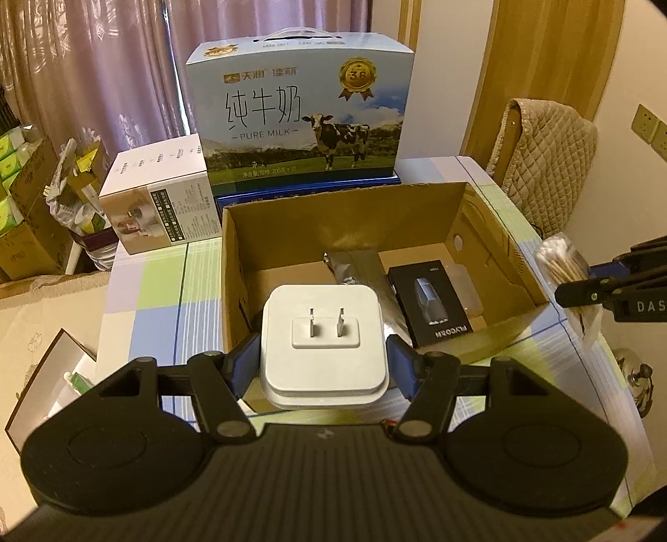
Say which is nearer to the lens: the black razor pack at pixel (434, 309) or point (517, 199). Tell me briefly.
The black razor pack at pixel (434, 309), it seems.
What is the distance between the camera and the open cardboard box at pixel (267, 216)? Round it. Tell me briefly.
Roughly 38 centimetres.
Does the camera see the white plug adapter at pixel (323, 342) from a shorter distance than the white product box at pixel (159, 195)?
yes
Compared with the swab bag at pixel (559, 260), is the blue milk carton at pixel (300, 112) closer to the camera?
no
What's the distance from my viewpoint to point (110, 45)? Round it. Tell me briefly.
About 84 centimetres.
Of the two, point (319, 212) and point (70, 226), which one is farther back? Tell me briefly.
It's point (70, 226).
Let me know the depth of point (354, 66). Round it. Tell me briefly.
It's about 32 centimetres away.
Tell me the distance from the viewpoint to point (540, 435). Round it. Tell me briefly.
5 centimetres, roughly.
